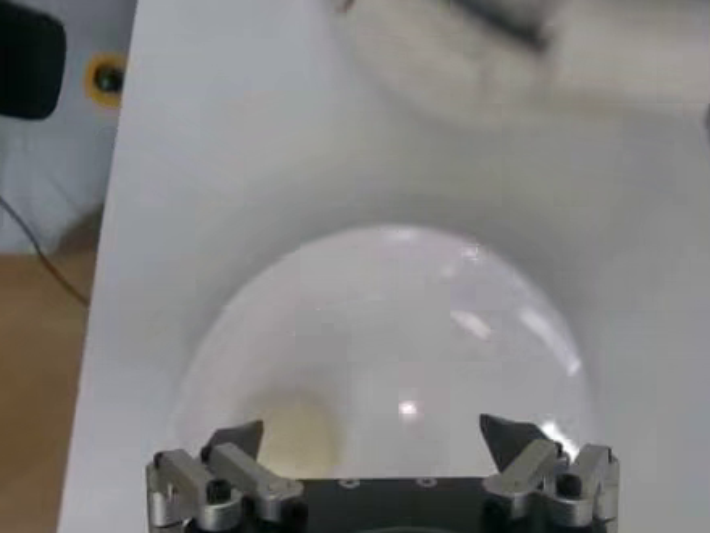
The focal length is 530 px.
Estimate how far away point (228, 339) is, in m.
0.37
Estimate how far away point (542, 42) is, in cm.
23.8
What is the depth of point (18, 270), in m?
1.09
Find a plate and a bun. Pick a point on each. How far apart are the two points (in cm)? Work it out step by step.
Plate: pixel (380, 323), depth ≈ 40.1 cm
Bun: pixel (300, 433), depth ≈ 39.5 cm
Offset in the image plane ≈ 10.0 cm
Depth offset = 40.1 − 39.5 = 0.6 cm
Distance = √(offset in the image plane² + depth offset²) = √(10.0² + 0.6²) = 10.0 cm
